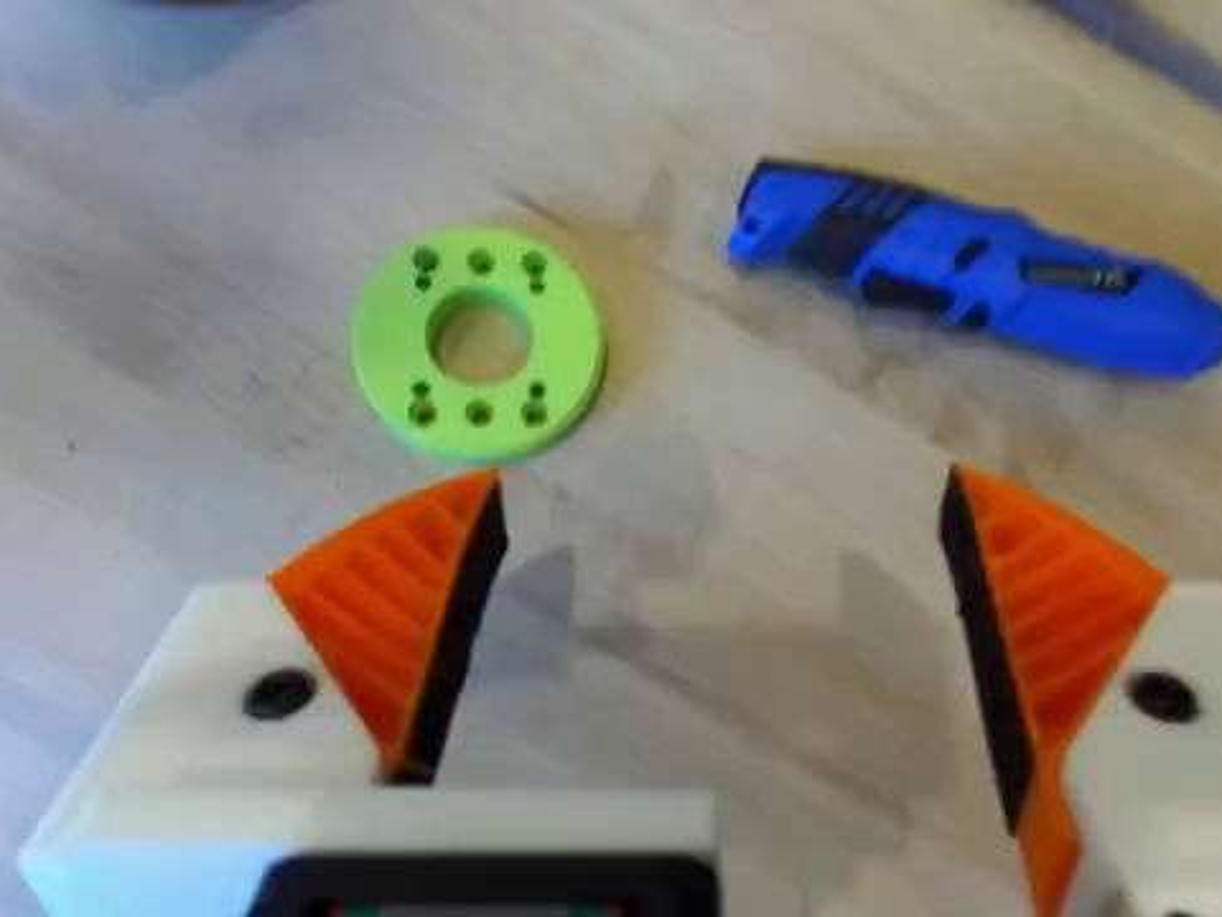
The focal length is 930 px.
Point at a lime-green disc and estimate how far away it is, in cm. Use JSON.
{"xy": [482, 424], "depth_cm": 33.4}
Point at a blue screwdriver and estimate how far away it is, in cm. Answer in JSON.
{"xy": [948, 258], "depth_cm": 35.0}
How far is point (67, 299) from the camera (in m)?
0.331
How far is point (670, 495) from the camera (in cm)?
35.3
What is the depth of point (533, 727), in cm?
32.8
